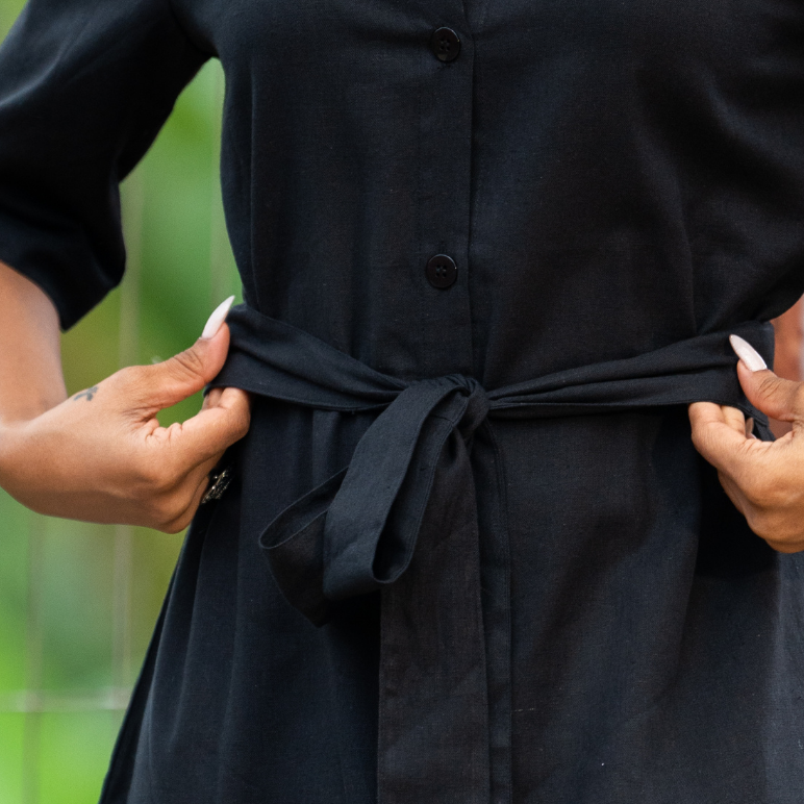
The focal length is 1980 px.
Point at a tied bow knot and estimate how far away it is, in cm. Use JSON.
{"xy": [373, 497], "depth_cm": 115.9}
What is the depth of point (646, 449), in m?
1.206
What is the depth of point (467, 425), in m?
1.198
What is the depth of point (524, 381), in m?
1.209
